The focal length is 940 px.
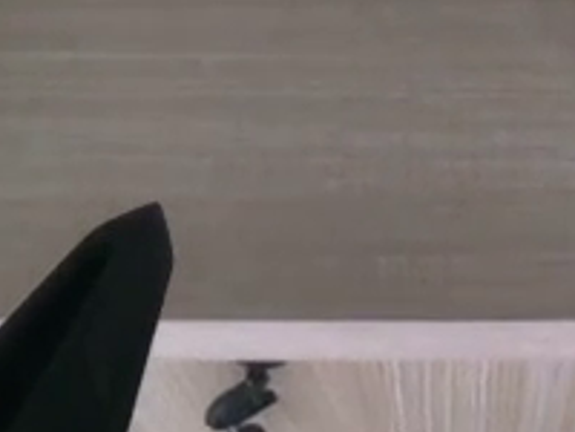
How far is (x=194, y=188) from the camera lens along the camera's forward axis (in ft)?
1.152

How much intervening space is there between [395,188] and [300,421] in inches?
4.80

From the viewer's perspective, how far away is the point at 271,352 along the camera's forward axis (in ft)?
1.068

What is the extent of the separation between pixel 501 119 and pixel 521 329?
8.9 cm

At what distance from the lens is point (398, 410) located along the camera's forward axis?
0.394m

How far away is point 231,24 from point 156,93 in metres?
0.045

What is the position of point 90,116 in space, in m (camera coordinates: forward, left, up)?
(0.378, 0.073, 0.036)

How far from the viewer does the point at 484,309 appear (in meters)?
0.305

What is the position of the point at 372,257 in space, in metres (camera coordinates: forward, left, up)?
(0.323, -0.029, -0.015)

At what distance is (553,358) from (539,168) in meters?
0.070

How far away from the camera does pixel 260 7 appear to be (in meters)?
0.405

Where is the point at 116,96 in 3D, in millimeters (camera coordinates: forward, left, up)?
(383, 64, 45)

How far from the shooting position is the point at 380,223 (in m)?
0.331

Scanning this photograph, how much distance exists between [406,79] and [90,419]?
28.2 centimetres

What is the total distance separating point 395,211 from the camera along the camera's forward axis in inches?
13.14

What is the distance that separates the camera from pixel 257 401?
1.154 ft

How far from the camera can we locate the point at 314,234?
0.332 m

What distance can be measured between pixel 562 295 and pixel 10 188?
0.199 metres
